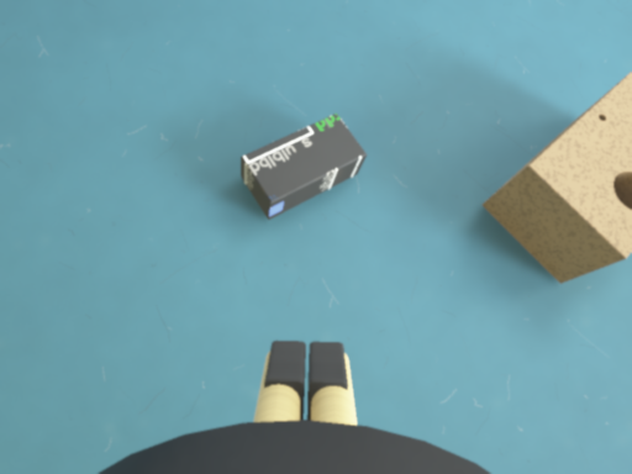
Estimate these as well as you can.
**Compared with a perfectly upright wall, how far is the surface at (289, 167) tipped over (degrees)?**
around 90 degrees

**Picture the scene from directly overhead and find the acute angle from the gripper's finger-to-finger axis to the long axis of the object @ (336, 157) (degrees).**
around 34 degrees

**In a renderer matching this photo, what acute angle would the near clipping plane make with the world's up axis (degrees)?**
around 67 degrees

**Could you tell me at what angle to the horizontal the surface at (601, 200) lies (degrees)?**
around 0 degrees

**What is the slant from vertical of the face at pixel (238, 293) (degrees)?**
around 90 degrees

